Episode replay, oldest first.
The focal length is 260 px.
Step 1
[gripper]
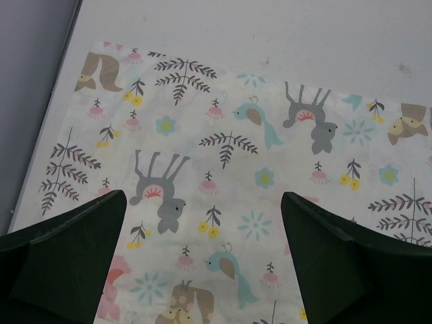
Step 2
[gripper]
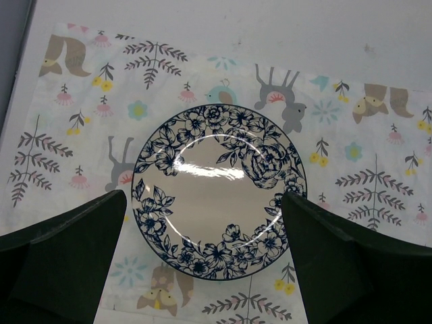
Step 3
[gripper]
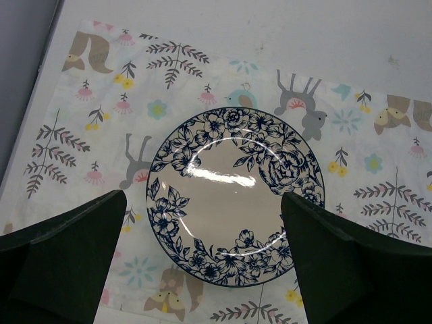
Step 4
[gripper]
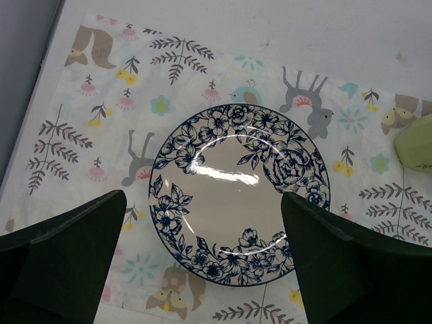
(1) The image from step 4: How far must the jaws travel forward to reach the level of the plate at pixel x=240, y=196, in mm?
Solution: The axial distance from the jaws to the plate at pixel x=240, y=196 is 96 mm.
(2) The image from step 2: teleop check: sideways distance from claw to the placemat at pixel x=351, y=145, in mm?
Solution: The side-to-side move that centers the gripper on the placemat at pixel x=351, y=145 is 194 mm right.
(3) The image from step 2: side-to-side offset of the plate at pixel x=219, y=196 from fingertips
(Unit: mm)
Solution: With respect to the gripper tips, the lateral displacement of the plate at pixel x=219, y=196 is 13 mm right.
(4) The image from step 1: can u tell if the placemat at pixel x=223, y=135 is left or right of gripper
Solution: The placemat at pixel x=223, y=135 lies to the gripper's right.
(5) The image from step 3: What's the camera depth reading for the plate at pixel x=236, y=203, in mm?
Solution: The z-distance from the camera to the plate at pixel x=236, y=203 is 329 mm.
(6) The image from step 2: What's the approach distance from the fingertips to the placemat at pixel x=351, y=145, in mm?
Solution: The approach depth from the fingertips to the placemat at pixel x=351, y=145 is about 170 mm.
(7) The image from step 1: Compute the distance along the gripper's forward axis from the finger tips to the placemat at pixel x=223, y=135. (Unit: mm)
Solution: For the fingertips to be even with the placemat at pixel x=223, y=135, the arm must advance 170 mm.
